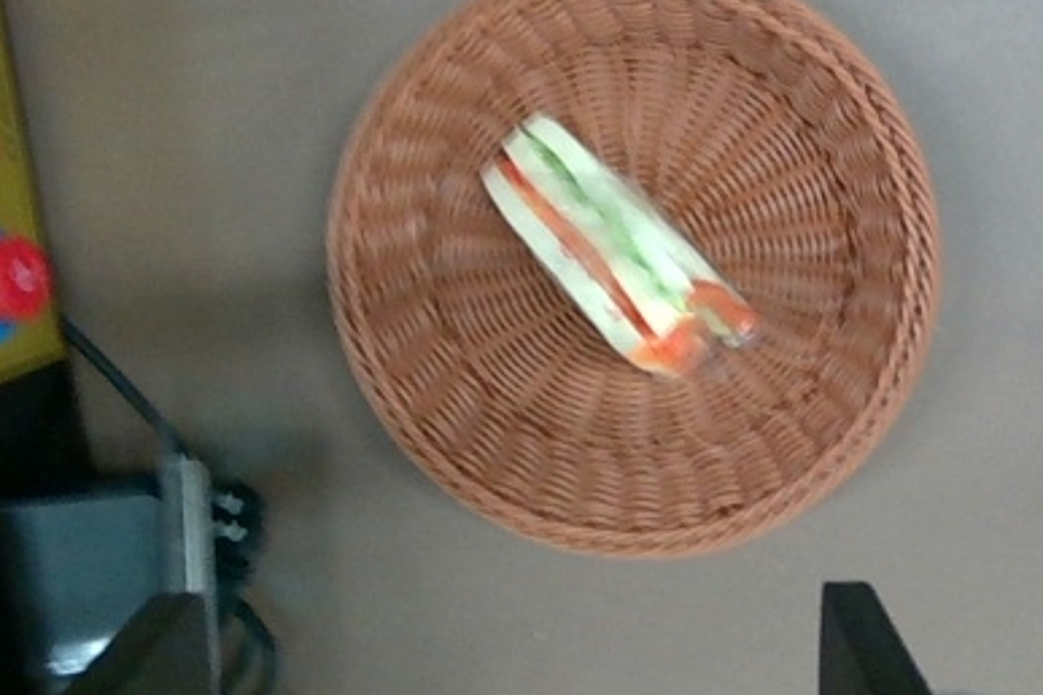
Query: The left gripper takes the basket at pixel (x=424, y=391) and the right gripper takes the sandwich, both held across their width. Which gripper is closed further, right arm or left arm?
Result: Right arm
Query: If a slot were cut just big enough for the sandwich to pass through lying flat, could the basket at pixel (x=424, y=391) also pass through it?
Result: No
